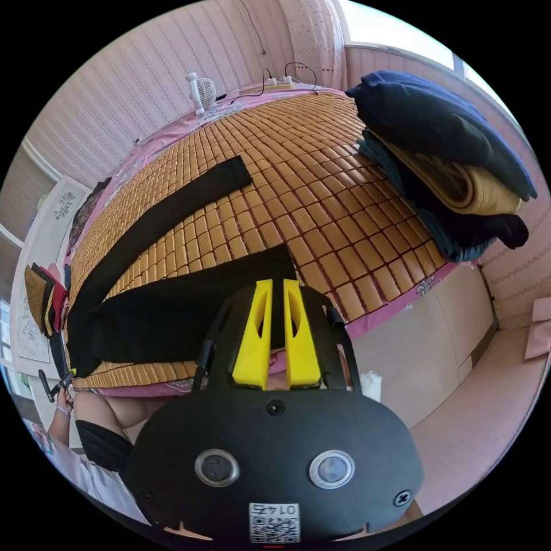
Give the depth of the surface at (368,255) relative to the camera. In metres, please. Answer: Approximately 0.190 metres.
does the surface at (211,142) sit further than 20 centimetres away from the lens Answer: yes
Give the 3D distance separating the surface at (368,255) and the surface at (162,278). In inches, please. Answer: Somewhere around 13.4 inches.
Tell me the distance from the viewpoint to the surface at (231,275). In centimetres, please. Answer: Its depth is about 22.6 centimetres.
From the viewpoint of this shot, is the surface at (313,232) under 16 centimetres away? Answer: no
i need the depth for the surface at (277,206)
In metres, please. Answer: 0.246 metres from the camera.
